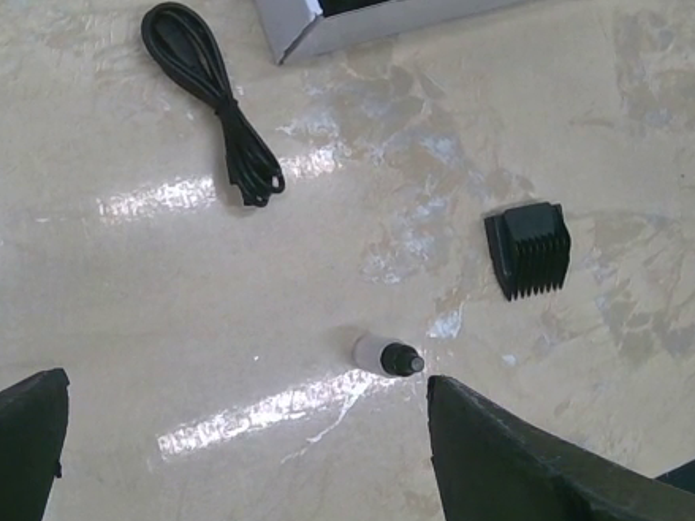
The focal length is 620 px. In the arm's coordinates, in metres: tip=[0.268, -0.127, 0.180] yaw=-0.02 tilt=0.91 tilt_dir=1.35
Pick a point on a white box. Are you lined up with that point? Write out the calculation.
White box: pixel (298, 30)
Going straight down, the gripper lands at: (173, 341)
Error right in the picture ≈ 0.052 m
Error up in the picture ≈ 0.146 m
Picture right, in the arm's axes = (cos(yaw), sin(yaw)) = (cos(-0.02), sin(-0.02)) = (1.000, -0.020)
Picture up, in the arm's axes = (-sin(yaw), cos(yaw)) = (0.020, 1.000)
Move = error right × picture right + error up × picture up = 0.052 × (1.000, -0.020) + 0.146 × (0.020, 1.000) = (0.055, 0.145) m
Target = tip + move = (0.268, -0.127) + (0.055, 0.145) = (0.323, 0.018) m
Distance to move = √(0.055² + 0.145²) = 0.155 m
Lined up (within 0.02 m)? 0.155 ≥ 0.02, so no
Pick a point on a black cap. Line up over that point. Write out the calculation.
Black cap: pixel (401, 361)
Going straight down, the gripper lands at: (173, 341)
Error right in the picture ≈ 0.107 m
Error up in the picture ≈ -0.010 m
Picture right, in the arm's axes = (cos(yaw), sin(yaw)) = (cos(-0.02), sin(-0.02)) = (1.000, -0.020)
Picture up, in the arm's axes = (-sin(yaw), cos(yaw)) = (0.020, 1.000)
Move = error right × picture right + error up × picture up = 0.107 × (1.000, -0.020) + (-0.010) × (0.020, 1.000) = (0.107, -0.012) m
Target = tip + move = (0.268, -0.127) + (0.107, -0.012) = (0.375, -0.139) m
Distance to move = √(0.107² + (-0.012)²) = 0.108 m
Lined up to begin with (within 0.02 m)? 0.108 ≥ 0.02, so no
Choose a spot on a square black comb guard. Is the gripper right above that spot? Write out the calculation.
Square black comb guard: pixel (527, 236)
Going straight down, the gripper lands at: (173, 341)
Error right in the picture ≈ 0.202 m
Error up in the picture ≈ 0.058 m
Picture right, in the arm's axes = (cos(yaw), sin(yaw)) = (cos(-0.02), sin(-0.02)) = (1.000, -0.020)
Picture up, in the arm's axes = (-sin(yaw), cos(yaw)) = (0.020, 1.000)
Move = error right × picture right + error up × picture up = 0.202 × (1.000, -0.020) + 0.058 × (0.020, 1.000) = (0.203, 0.054) m
Target = tip + move = (0.268, -0.127) + (0.203, 0.054) = (0.471, -0.073) m
Distance to move = √(0.203² + 0.054²) = 0.210 m
Lined up (within 0.02 m)? 0.210 ≥ 0.02, so no
